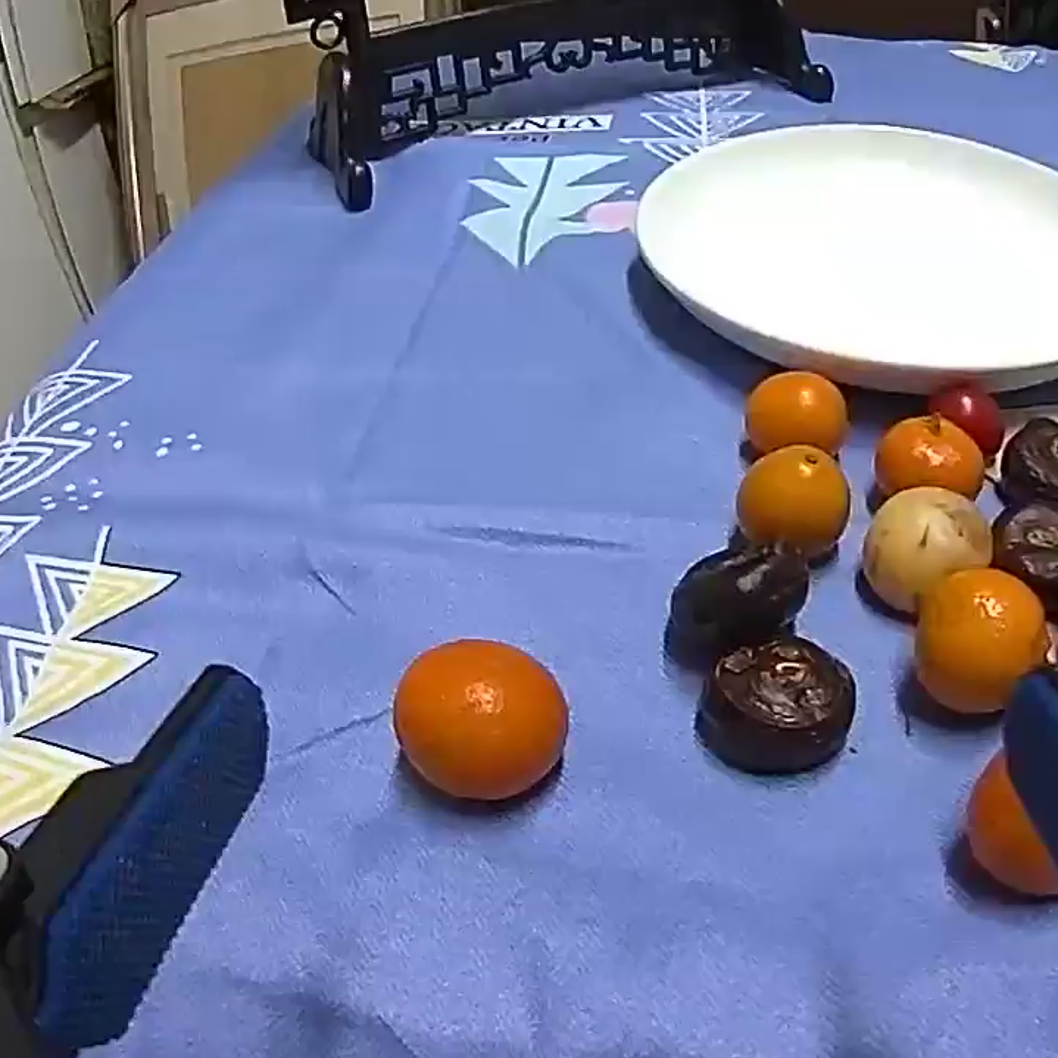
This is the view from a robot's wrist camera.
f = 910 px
### Do you know how wide the orange at [478, 714] is in cm?
I'd say 4 cm.

### How far are the orange at [478, 714] and the white oval plate at [863, 255] from each other in cm?
About 33 cm.

### Which one is more distant from the lens: the white oval plate at [863, 255] or the orange at [478, 714]?
The white oval plate sits farther back.

